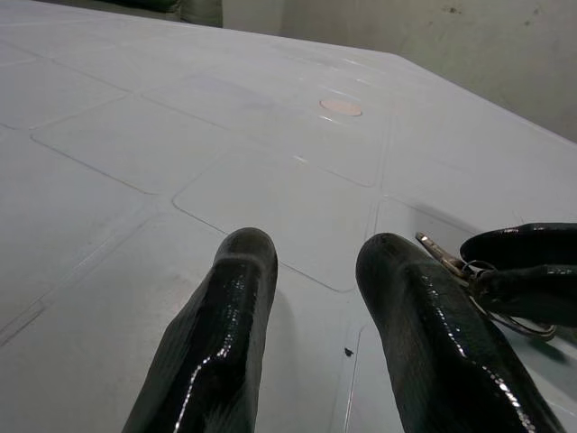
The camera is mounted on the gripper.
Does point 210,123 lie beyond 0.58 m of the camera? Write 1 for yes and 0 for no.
0
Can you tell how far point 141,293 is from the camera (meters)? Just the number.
0.131
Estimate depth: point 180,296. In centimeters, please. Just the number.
13.3
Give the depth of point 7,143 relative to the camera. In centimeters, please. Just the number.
19.7
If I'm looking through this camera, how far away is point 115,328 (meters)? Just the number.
0.117
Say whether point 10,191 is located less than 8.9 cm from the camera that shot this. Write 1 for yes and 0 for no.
0
